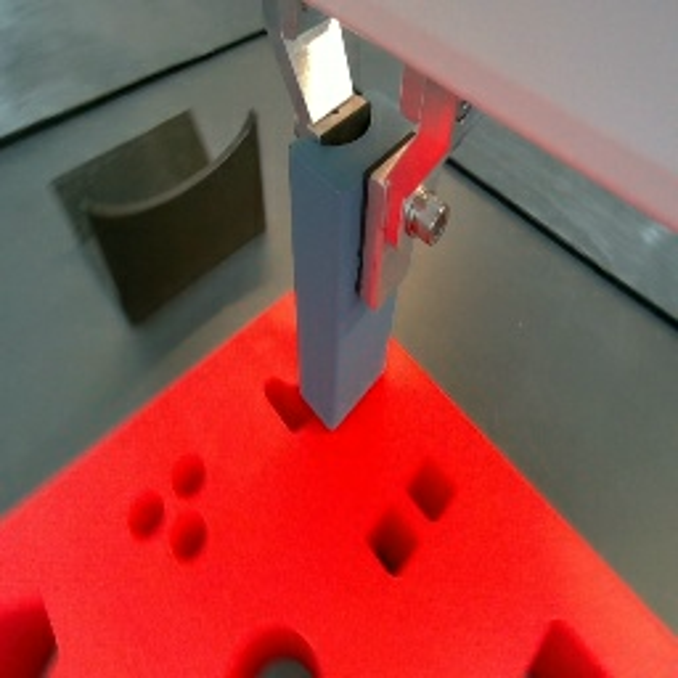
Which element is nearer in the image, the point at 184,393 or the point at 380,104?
the point at 380,104

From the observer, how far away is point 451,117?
3.94 inches

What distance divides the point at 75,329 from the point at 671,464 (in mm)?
381

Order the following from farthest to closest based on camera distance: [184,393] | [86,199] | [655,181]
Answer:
[86,199], [184,393], [655,181]

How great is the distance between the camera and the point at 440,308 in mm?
298

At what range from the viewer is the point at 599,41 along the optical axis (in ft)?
0.192

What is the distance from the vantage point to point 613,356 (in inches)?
11.03

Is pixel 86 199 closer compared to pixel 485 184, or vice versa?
pixel 86 199

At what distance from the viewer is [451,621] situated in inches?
6.07

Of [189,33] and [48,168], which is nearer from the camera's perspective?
[48,168]

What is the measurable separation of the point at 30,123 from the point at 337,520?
1.356 feet

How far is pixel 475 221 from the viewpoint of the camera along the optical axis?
1.131 ft

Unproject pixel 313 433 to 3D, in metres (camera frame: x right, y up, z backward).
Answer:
(-0.008, -0.031, -0.191)

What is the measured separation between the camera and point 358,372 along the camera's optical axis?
18.4 centimetres

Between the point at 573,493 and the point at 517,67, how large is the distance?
0.220 metres

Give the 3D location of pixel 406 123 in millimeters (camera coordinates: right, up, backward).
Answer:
(24, 53, -133)

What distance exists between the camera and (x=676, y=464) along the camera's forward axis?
0.242 meters

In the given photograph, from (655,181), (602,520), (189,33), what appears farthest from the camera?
(189,33)

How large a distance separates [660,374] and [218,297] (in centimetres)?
30.4

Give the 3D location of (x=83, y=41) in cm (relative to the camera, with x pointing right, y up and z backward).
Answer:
(-24.0, 21.9, -39.9)

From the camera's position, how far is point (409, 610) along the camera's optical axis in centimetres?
15.6

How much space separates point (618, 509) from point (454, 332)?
0.396 ft

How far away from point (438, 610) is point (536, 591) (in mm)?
40
